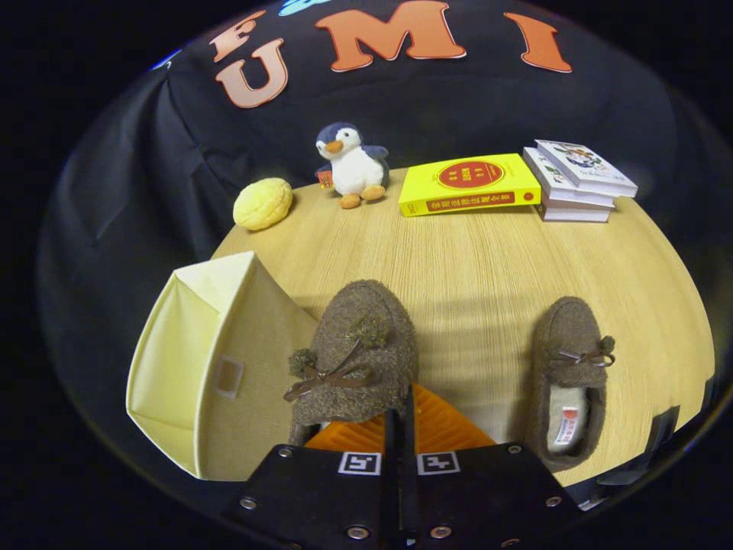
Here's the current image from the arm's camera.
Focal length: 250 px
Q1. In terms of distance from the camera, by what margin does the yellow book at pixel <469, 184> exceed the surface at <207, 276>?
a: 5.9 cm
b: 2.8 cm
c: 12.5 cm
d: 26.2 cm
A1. c

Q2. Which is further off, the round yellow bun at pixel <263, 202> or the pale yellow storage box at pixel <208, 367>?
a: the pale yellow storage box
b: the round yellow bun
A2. b

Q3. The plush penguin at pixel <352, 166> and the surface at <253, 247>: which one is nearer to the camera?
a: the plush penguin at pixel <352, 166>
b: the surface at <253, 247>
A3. a

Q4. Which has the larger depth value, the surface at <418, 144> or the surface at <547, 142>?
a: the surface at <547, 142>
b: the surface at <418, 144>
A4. b

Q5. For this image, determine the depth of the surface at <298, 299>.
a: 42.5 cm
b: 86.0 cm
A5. a

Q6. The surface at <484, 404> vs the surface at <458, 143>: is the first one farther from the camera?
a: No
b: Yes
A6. a

